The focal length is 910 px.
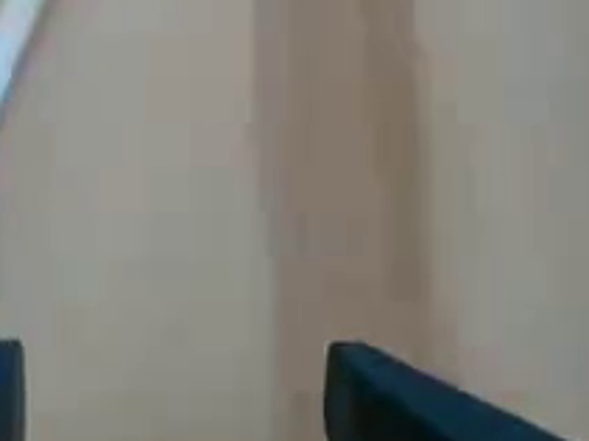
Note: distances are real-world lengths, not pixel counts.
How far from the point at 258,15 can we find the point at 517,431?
11.7cm

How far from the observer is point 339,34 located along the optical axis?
187mm

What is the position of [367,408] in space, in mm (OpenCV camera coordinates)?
(7, 19, 97)

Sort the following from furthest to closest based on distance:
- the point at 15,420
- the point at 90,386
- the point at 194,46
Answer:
the point at 194,46 > the point at 90,386 > the point at 15,420

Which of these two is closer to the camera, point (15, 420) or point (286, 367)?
point (15, 420)

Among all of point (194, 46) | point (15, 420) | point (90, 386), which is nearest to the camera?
point (15, 420)

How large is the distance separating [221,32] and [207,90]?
13 millimetres

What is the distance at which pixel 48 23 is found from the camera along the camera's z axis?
0.568 ft

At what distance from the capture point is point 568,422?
177mm

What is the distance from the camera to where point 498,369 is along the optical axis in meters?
0.18

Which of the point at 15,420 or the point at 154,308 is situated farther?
the point at 154,308

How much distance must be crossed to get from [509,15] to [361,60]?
0.108ft

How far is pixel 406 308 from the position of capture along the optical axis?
0.18m

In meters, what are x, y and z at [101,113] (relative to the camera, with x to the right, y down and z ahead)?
(-0.037, -0.021, 0.171)

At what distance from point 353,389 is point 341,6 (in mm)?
107

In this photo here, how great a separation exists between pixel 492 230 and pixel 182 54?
0.07 meters

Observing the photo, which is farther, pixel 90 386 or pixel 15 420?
pixel 90 386

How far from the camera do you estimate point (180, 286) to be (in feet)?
0.55

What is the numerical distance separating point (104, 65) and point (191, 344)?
0.186 feet

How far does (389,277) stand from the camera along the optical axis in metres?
0.18

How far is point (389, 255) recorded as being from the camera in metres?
0.18

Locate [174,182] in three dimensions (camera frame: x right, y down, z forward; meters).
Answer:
(-0.023, -0.007, 0.171)

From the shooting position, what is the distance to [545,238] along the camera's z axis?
186 millimetres
